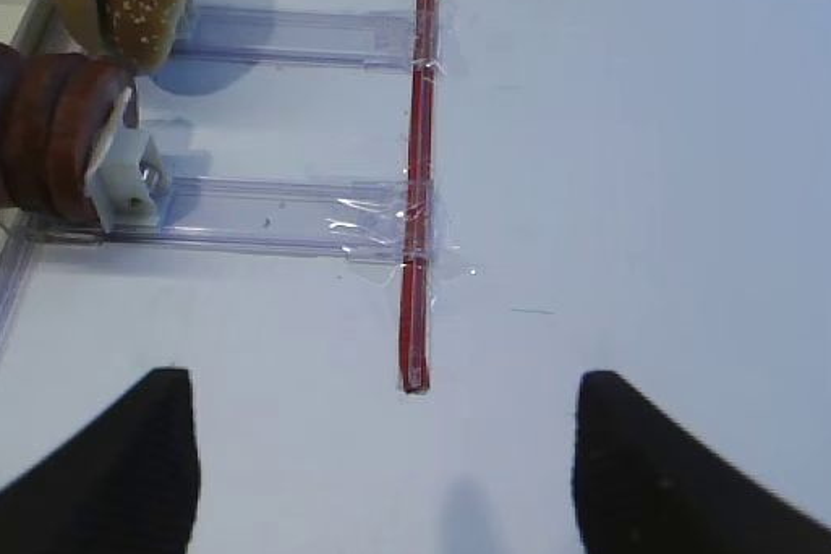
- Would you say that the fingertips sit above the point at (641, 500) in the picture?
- yes
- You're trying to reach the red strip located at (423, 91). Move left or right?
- right
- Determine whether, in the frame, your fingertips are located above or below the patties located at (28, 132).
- below
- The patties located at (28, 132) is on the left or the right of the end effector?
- left
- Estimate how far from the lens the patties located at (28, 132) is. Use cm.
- roughly 29.4 cm
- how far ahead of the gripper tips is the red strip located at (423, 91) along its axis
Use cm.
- roughly 28.7 cm
